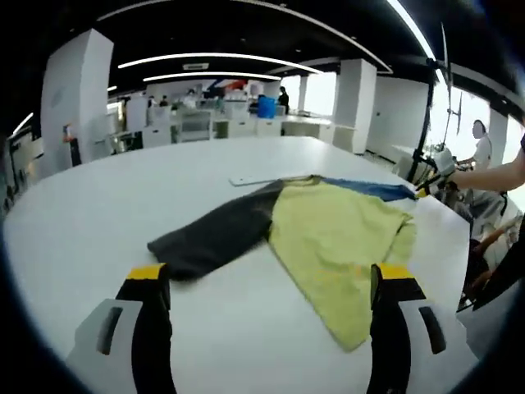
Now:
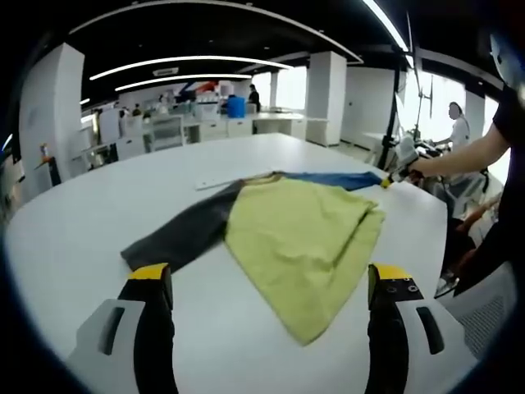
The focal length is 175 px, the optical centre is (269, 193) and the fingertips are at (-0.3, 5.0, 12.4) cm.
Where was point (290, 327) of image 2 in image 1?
[335, 333]
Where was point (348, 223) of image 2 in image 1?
[387, 234]
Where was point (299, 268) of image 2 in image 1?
[344, 276]
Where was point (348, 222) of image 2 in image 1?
[387, 233]
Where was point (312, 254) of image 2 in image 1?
[357, 262]
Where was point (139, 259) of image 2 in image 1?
[169, 254]
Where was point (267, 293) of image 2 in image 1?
[313, 298]
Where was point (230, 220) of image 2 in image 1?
[273, 220]
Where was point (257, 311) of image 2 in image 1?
[304, 316]
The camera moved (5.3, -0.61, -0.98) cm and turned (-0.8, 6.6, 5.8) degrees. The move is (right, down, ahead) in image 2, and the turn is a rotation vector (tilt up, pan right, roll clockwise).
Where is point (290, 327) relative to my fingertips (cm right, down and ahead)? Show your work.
Same point in image 1: (335, 333)
Lens distortion: too large to triangulate
Depth by eye ≈ 16.6 cm
Right of the camera ≈ 2.5 cm
Down from the camera ≈ 16.5 cm
From the fingertips = (right, down, depth) − fingertips = (2.5, 16.5, 16.6) − (-0.3, 5.0, 12.4) = (2.8, 11.5, 4.2) cm
Between the fingers? no
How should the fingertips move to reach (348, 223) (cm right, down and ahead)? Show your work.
Same point in image 1: (387, 234)
Lens distortion: too large to triangulate
Depth by eye ≈ 32.9 cm
Right of the camera ≈ 16.1 cm
Down from the camera ≈ 6.2 cm
From the fingertips = (right, down, depth) − fingertips = (16.1, 6.2, 32.9) − (-0.3, 5.0, 12.4) = (16.4, 1.2, 20.5) cm
Between the fingers? no
